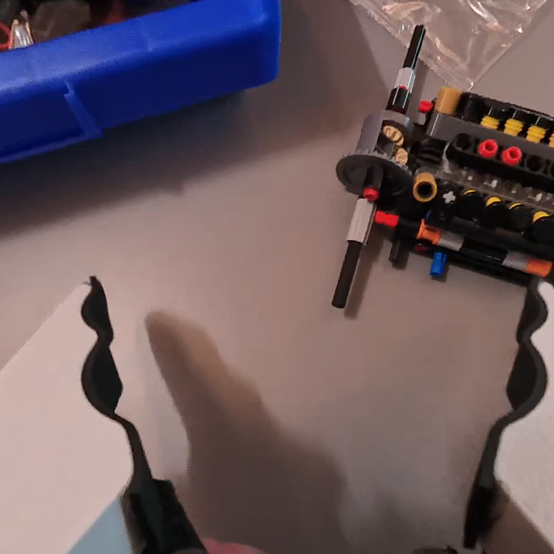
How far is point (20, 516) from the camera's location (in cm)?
6.5

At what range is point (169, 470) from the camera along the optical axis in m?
0.157

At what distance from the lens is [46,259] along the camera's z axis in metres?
0.180

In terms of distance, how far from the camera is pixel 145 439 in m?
0.160

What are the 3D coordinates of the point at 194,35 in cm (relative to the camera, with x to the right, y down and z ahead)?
(-2.3, -6.9, 14.3)

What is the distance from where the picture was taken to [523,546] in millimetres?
58

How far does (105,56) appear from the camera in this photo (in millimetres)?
141

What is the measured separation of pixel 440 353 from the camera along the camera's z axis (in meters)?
0.165

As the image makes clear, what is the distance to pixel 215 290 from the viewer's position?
175 millimetres

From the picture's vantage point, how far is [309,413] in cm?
16.1

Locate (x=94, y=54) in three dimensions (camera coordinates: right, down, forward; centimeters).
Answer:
(-5.1, -6.2, 14.1)
